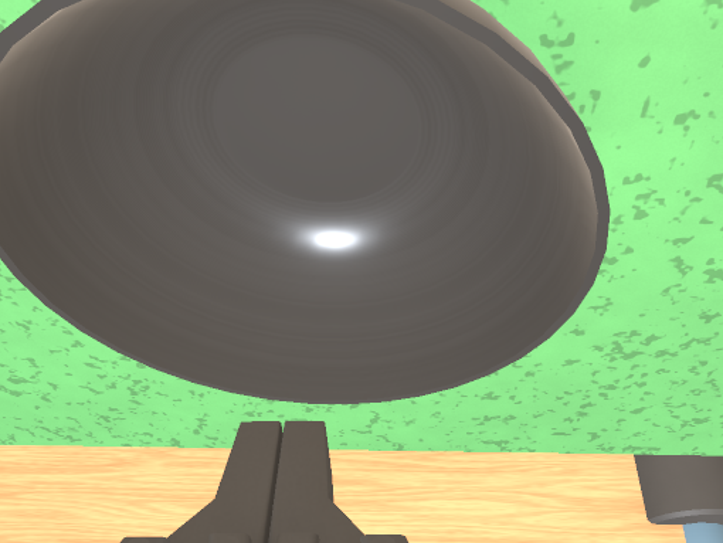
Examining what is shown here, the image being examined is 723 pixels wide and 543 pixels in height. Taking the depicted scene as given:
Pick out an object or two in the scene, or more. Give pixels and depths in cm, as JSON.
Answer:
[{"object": "bowl", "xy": [284, 172], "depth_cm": 23.1}]

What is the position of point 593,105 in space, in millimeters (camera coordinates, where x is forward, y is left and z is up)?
(203, -76, 55)

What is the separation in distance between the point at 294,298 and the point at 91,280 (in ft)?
0.24

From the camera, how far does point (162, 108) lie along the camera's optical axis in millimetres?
206

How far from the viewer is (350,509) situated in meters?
0.49

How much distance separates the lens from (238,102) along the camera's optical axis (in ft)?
0.68

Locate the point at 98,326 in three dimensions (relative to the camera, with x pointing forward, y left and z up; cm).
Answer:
(21.4, 8.8, -1.9)

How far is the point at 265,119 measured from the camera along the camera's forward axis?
0.698 feet

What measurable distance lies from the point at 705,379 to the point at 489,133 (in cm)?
22.5

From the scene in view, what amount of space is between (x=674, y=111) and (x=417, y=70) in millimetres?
87

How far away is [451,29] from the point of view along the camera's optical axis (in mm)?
164

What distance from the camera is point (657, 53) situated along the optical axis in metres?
0.19

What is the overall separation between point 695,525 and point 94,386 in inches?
17.02

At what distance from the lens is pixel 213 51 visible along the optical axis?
19.3cm

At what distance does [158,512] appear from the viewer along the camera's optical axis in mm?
500
